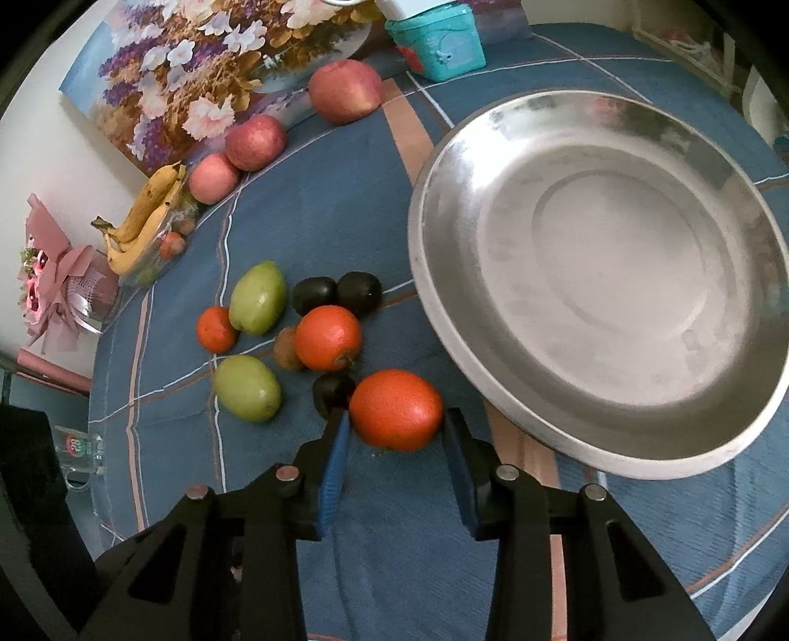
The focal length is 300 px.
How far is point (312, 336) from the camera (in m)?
0.149
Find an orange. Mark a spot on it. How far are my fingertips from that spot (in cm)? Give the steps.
Where the fingertips would meet: at (396, 421), depth ≈ 12.9 cm
Orange: at (397, 409), depth ≈ 11.4 cm
Ahead = object depth − fingertip depth = 11.4 − 12.9 = -1.5 cm
Right of the fingertips ≈ 0.0 cm
Down from the fingertips ≈ -0.9 cm
Straight-line distance = √(ahead² + right² + down²) = √((-1.5)² + 0.0² + (-0.9)²) = 1.7 cm
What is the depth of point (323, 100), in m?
0.226
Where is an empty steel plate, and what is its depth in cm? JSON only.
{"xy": [597, 275], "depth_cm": 12.8}
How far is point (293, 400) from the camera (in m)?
0.178
